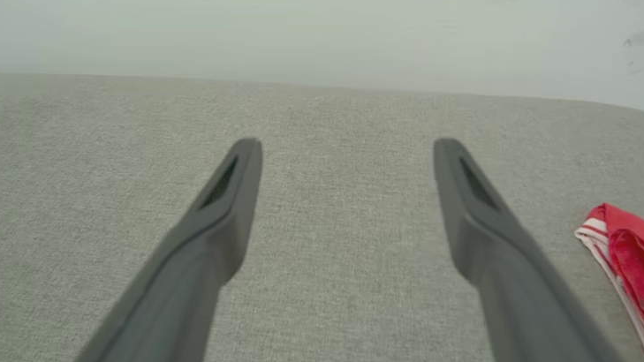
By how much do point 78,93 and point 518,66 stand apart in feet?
1.946

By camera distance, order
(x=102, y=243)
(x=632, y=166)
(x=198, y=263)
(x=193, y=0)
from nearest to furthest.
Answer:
(x=198, y=263), (x=102, y=243), (x=632, y=166), (x=193, y=0)

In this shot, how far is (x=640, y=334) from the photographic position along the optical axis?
24.9 cm

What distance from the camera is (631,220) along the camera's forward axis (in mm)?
291

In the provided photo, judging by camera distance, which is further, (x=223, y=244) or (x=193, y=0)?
(x=193, y=0)

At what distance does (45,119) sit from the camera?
438 mm

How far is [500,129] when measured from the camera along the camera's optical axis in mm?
415

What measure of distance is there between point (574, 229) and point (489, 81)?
15.35 inches

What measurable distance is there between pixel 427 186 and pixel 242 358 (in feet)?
0.600

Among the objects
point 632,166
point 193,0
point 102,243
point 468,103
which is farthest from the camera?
point 193,0

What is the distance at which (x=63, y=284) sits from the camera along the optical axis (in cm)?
28.2

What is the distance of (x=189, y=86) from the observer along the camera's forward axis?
50.2 centimetres

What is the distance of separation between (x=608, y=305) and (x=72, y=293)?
327 mm

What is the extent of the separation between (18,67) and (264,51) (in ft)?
1.490

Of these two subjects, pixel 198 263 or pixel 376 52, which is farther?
pixel 376 52

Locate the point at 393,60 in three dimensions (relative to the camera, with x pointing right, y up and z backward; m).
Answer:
(0.110, 0.185, -0.644)

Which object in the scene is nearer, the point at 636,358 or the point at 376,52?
the point at 636,358

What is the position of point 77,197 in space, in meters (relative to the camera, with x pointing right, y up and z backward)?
(-0.186, -0.012, -0.340)

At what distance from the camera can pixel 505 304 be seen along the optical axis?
74 mm

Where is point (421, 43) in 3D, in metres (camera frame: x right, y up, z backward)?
(0.149, 0.205, -0.622)

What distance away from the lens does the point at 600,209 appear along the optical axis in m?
0.309

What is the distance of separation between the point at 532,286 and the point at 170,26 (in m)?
0.697

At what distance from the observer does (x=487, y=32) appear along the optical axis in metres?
0.596
